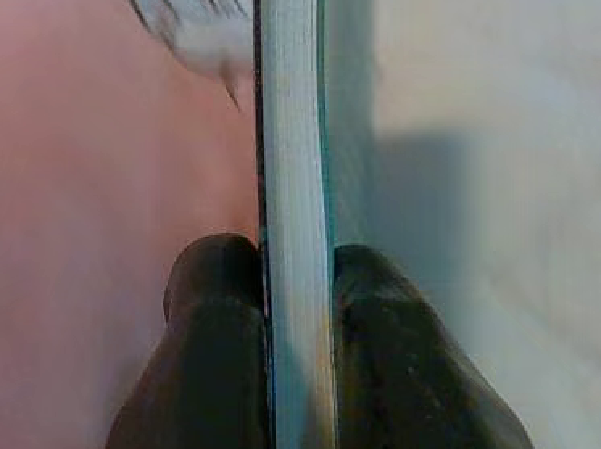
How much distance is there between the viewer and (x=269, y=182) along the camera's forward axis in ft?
0.259

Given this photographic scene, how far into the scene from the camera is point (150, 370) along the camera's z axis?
0.066 m

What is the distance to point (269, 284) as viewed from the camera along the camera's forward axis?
7.7 centimetres

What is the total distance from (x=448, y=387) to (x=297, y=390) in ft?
0.058

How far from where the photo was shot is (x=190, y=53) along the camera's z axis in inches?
6.25

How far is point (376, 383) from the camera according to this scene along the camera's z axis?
6.6 centimetres

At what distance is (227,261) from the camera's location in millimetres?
80

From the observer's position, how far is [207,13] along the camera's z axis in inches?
6.50

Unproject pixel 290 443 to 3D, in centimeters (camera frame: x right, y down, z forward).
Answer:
(-0.1, 2.4, 7.3)

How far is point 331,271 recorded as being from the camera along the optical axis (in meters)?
0.079

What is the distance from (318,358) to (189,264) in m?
0.019

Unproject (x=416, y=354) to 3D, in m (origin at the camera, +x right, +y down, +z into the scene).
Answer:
(0.012, 0.013, 0.068)

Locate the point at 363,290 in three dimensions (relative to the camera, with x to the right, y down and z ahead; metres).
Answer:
(0.007, 0.008, 0.076)

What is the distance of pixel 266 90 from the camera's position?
0.080 meters

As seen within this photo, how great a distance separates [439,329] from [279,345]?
0.058 feet
